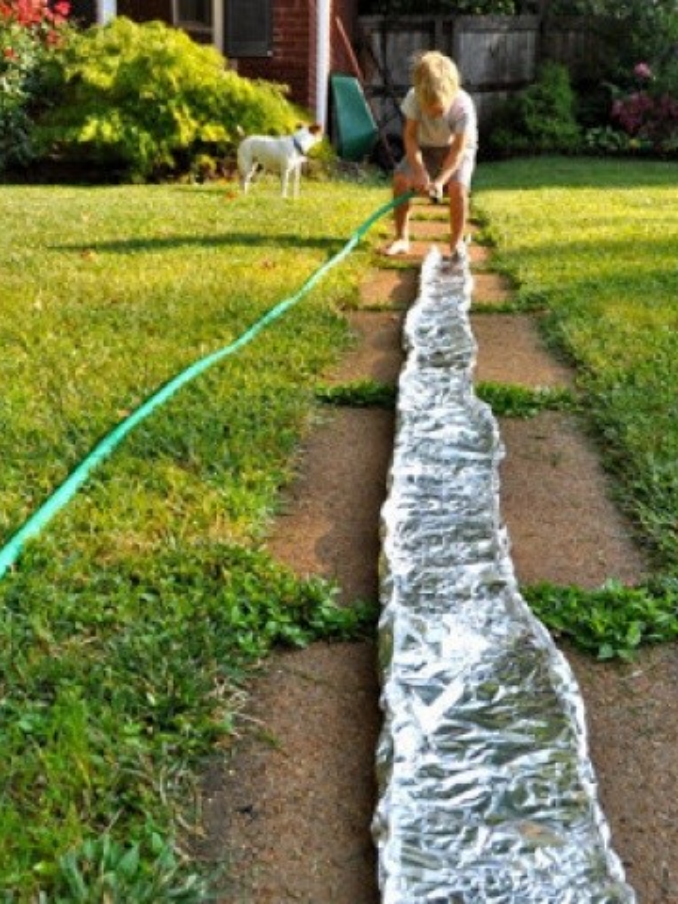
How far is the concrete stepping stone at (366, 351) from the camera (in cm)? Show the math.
Endpoints: (365, 310), (365, 380)
True size ≈ 23.4 cm
Size in the image = 380 − 310 = 70 px
Focal length ≈ 1070 px
Depth = focal length × true size / size in the image = 1070 × 23.4 / 70 = 357.7 cm
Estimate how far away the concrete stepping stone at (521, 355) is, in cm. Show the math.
Endpoints: (475, 375), (573, 375)
True size ≈ 32.3 cm
Size in the image = 573 − 475 = 98 px
Depth = focal length × true size / size in the image = 1070 × 32.3 / 98 = 352.7 cm
